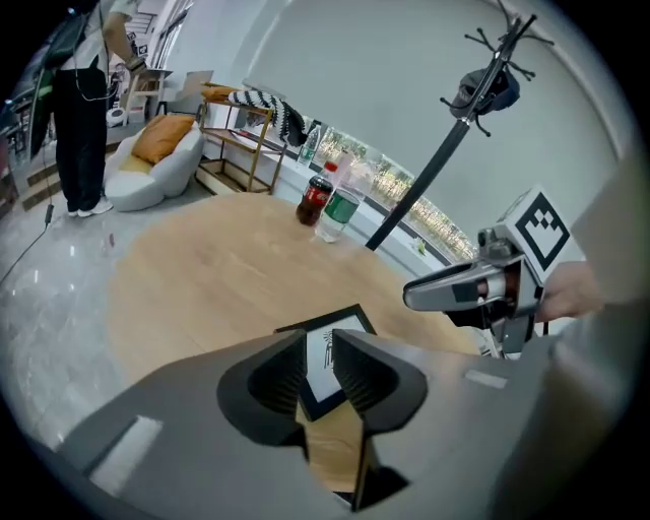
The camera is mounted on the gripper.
Judging by eye, the spot at (x=426, y=176) is 17.2 inches from the camera.
Measured from the camera, the spot at (x=298, y=148) is 45.3 inches away.
The estimated depth of the spot at (x=187, y=251) from the camera is 7.8 inches.
The depth at the spot at (x=206, y=147) is 44.9 inches.
The distance of the spot at (x=377, y=356) from the spot at (x=200, y=244) is about 11.2 inches.
The spot at (x=298, y=148) and the spot at (x=426, y=176) are 44.1 inches apart.
The spot at (x=200, y=244) appears at a camera distance of 8.6 inches.
The spot at (x=284, y=196) appears at a camera distance of 42.8 inches.
